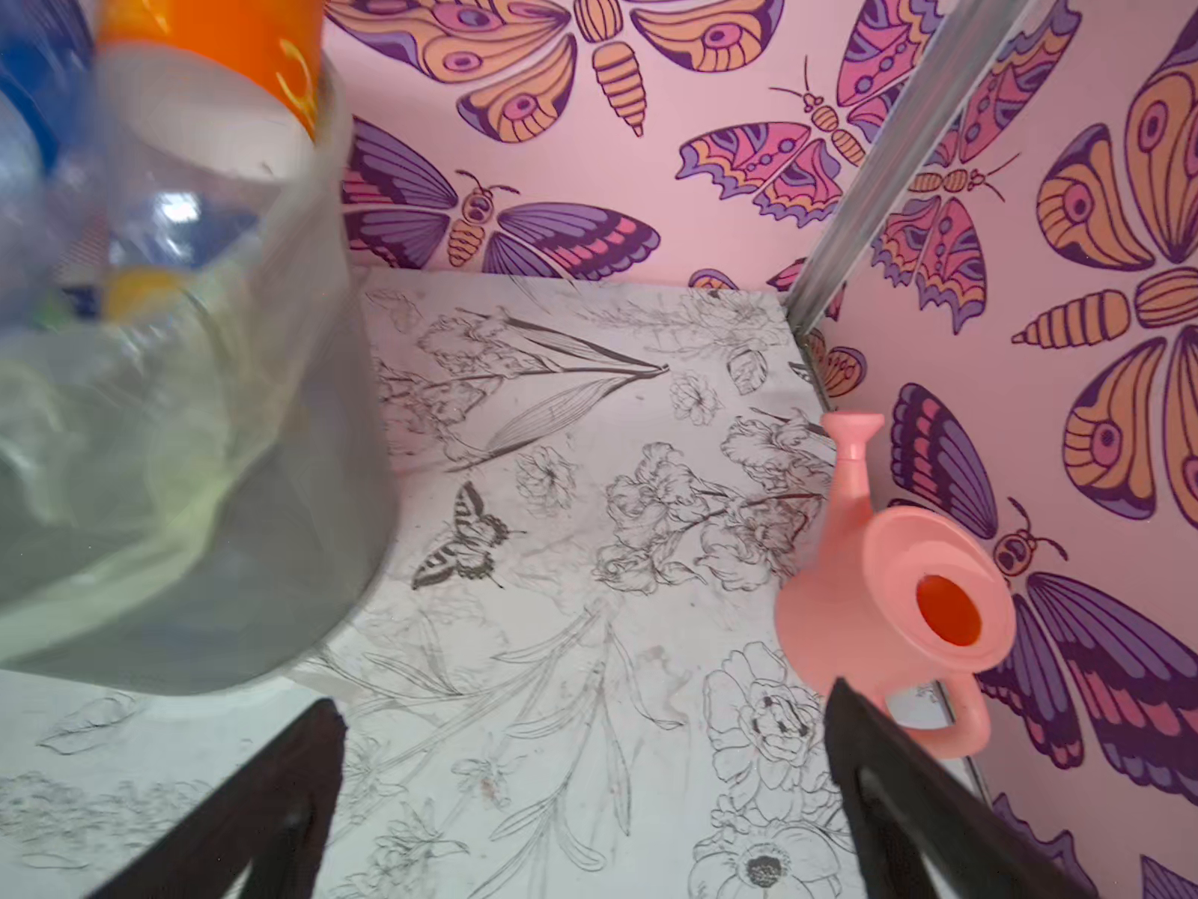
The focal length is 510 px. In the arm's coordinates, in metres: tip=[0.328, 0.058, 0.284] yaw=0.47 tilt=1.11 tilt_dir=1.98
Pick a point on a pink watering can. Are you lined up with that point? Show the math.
Pink watering can: at (894, 616)
Where the gripper would land if lowered straight down: (534, 810)
Offset right in the picture ≈ 0.197 m
Offset up in the picture ≈ 0.084 m
Picture right, in the arm's axes = (cos(yaw), sin(yaw)) = (cos(0.47), sin(0.47)) = (0.892, 0.453)
Picture up, in the arm's axes = (-sin(yaw), cos(yaw)) = (-0.453, 0.892)
Move = offset right × picture right + offset up × picture up = 0.197 × (0.892, 0.453) + 0.084 × (-0.453, 0.892) = (0.138, 0.164) m
Target = tip + move = (0.328, 0.058) + (0.138, 0.164) = (0.466, 0.222) m
Distance to move = √(0.138² + 0.164²) = 0.214 m
Lined up (within 0.02 m)? 0.214 ≥ 0.02, so no
